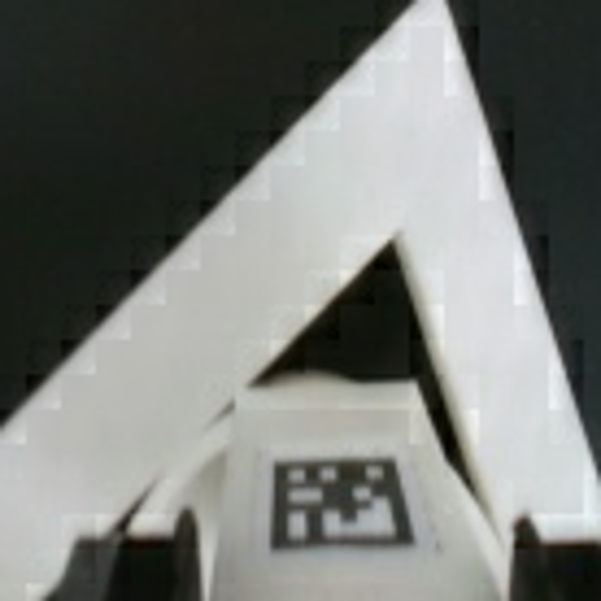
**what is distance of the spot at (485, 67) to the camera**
16.5 centimetres from the camera.

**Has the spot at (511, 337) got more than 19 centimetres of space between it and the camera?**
No.

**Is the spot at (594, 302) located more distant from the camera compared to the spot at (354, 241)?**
Yes.

